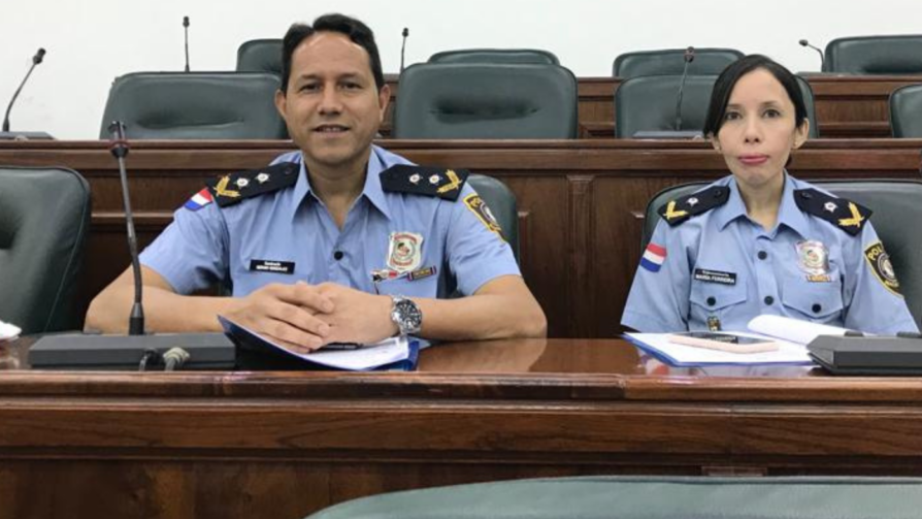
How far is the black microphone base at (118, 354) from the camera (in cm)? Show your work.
Edge pixels: (28, 351), (235, 351)
Physical size parallel to the image plane ≈ 20.8 cm
Apparent size = 235 - 28 = 207 px
Focal length ≈ 960 px
Distance from the camera = focal length · physical size / apparent size = 960 · 20.8 / 207 = 96.5 cm
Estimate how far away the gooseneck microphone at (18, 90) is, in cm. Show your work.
Edge pixels: (42, 47), (2, 133)
Physical size parallel to the image plane ≈ 27.1 cm
Apparent size = √((42 - 2)² + (133 - 47)²) = 95 px
Distance from the camera = focal length · physical size / apparent size = 960 · 27.1 / 95 = 273.9 cm
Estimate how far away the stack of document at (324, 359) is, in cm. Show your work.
Edge pixels: (223, 333), (418, 354)
Physical size parallel to the image plane ≈ 21.1 cm
Apparent size = √((418 - 223)² + (354 - 333)²) = 196 px
Distance from the camera = focal length · physical size / apparent size = 960 · 21.1 / 196 = 103.3 cm
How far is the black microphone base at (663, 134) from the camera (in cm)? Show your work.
Edge pixels: (632, 134), (703, 134)
Physical size parallel to the image plane ≈ 16.1 cm
Apparent size = 703 - 632 = 71 px
Distance from the camera = focal length · physical size / apparent size = 960 · 16.1 / 71 = 217.7 cm
